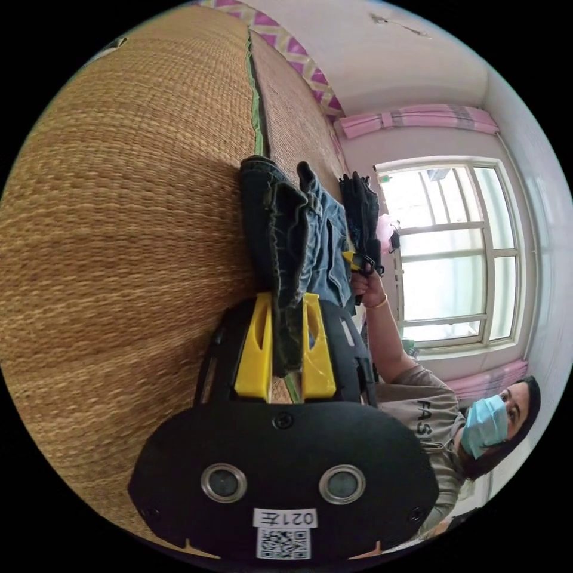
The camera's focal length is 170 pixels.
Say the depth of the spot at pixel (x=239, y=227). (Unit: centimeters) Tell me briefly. In camera coordinates, the spot at pixel (x=239, y=227) has a depth of 18.0 centimetres.
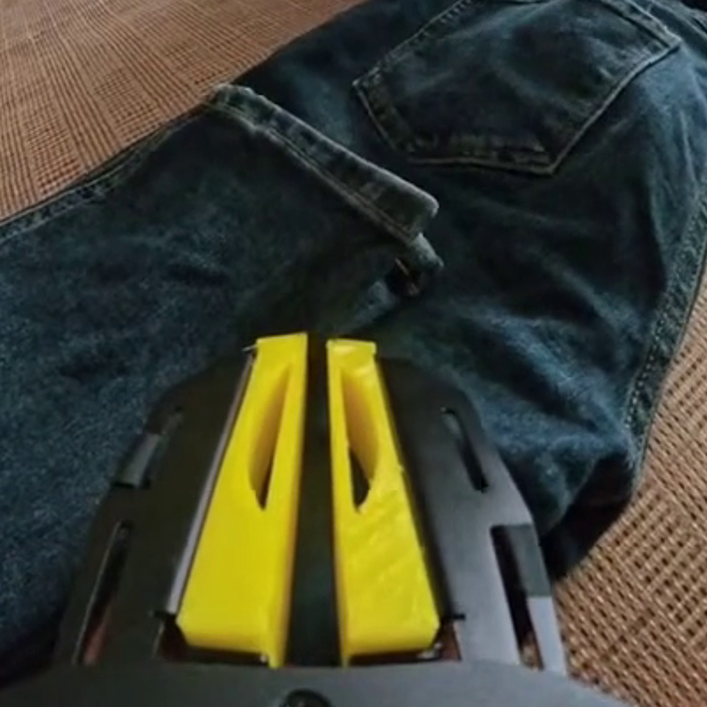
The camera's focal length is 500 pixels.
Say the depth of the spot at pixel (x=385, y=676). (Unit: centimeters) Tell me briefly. In camera coordinates, the spot at pixel (x=385, y=676) has a depth of 5.4 centimetres.
